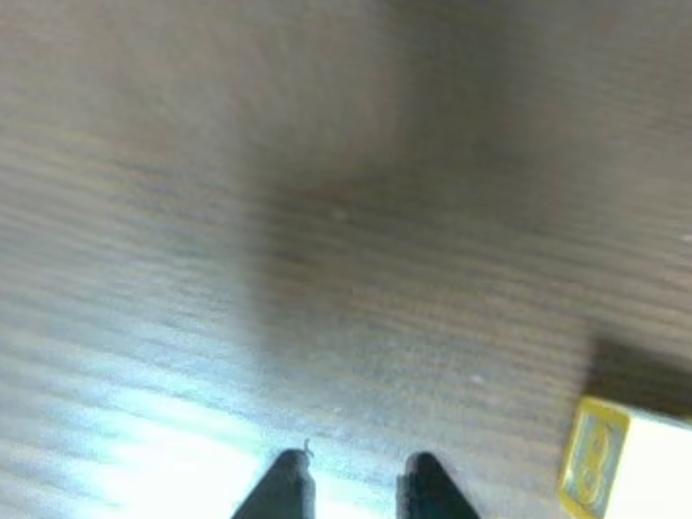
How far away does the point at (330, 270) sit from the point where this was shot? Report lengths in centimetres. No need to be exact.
Somewhere near 17 centimeters.
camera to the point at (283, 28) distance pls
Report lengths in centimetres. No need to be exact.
I'd estimate 17 centimeters.
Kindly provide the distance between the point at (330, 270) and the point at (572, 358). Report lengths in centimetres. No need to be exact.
It comes to 7 centimeters.
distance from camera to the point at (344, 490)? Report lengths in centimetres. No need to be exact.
17 centimeters, roughly.
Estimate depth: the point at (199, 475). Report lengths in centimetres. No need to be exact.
I'd estimate 17 centimeters.
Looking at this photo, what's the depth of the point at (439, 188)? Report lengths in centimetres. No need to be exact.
Close to 18 centimeters.
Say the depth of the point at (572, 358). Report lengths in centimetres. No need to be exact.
The depth is 18 centimeters.
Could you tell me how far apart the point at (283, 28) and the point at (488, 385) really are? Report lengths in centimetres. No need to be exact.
Straight line: 11 centimeters.
